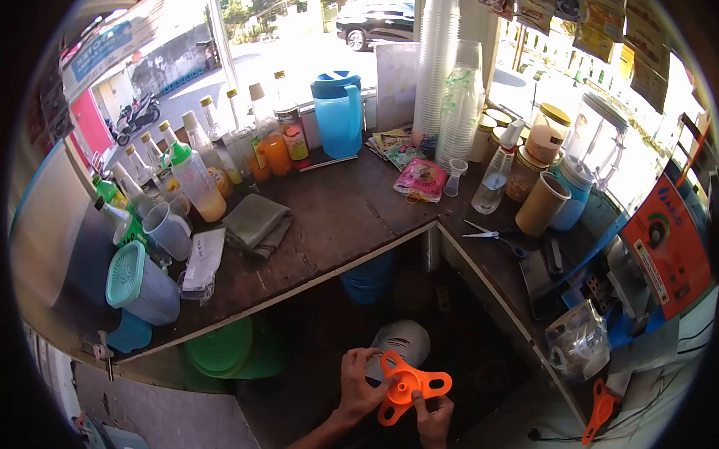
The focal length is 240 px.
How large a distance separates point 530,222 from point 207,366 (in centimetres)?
113.1

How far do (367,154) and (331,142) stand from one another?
0.105m

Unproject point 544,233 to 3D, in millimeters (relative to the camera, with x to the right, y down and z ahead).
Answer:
(437, 21, 427)

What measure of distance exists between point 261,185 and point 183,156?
252mm

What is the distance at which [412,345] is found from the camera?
0.484 metres

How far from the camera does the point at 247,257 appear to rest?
467 mm

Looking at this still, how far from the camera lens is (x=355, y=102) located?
469mm

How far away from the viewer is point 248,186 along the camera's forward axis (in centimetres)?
59.4

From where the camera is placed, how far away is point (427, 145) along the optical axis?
600 millimetres

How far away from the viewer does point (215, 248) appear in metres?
0.491

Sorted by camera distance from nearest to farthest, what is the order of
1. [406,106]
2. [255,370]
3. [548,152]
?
[548,152] → [406,106] → [255,370]

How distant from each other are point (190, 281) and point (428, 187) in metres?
0.600

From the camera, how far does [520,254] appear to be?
0.405m

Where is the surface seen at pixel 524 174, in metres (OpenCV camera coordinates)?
(0.451, -0.139, 0.515)

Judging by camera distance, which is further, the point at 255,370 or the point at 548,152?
the point at 255,370

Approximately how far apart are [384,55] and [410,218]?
0.439 m

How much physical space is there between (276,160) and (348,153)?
0.658 feet

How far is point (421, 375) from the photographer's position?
13.83 inches

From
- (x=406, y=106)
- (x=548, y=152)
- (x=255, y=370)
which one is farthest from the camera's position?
(x=255, y=370)

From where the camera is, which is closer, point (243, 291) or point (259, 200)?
point (243, 291)

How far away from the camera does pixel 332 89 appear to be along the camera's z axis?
47.5 centimetres

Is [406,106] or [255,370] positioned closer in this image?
[406,106]

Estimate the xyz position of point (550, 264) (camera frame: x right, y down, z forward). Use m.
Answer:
(0.413, 0.087, 0.380)
